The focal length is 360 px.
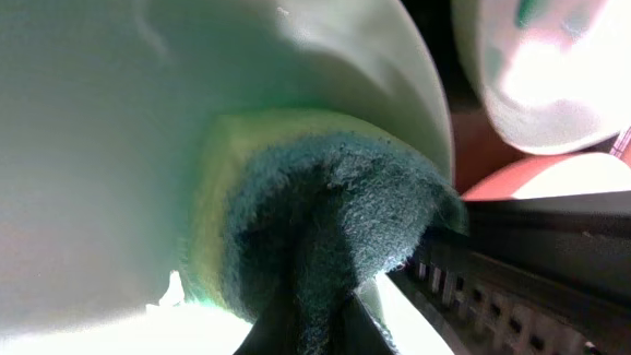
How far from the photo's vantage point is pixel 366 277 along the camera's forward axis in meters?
0.088

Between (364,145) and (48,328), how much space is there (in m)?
0.074

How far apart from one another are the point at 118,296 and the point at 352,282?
52 mm

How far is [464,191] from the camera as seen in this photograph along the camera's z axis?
150 millimetres

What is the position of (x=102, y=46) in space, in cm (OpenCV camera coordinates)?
(-3.2, -1.9, 5.2)

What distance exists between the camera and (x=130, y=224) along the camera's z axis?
0.070 meters

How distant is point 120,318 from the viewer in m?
0.078

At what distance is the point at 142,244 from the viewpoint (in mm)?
73

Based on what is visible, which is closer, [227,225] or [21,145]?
[21,145]

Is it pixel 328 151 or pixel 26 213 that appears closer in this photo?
pixel 26 213

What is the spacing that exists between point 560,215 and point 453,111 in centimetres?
5.3

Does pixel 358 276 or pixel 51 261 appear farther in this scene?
pixel 358 276

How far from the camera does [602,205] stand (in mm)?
72

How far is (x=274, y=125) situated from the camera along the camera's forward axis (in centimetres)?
7.7

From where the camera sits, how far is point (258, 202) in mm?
80

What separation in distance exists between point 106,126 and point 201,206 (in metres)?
0.028

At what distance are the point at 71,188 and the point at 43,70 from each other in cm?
2.0

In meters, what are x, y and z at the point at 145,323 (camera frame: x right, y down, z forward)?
(-0.040, 0.035, 0.084)

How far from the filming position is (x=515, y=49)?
0.352ft

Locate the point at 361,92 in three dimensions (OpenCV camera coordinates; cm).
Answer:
(1.2, -2.2, 8.9)

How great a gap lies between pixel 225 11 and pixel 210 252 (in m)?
0.053
